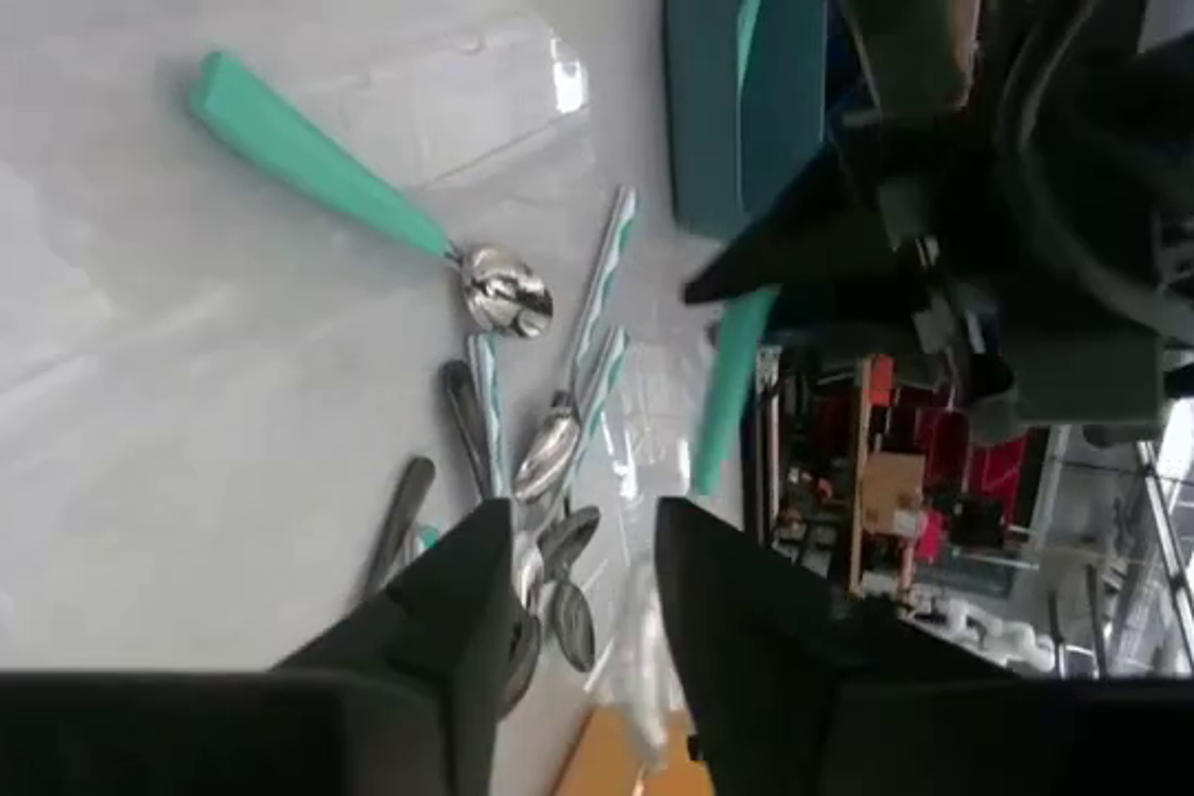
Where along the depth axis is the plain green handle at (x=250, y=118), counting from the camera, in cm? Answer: about 19.0 centimeters
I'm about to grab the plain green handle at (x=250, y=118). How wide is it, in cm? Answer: about 1.9 centimeters
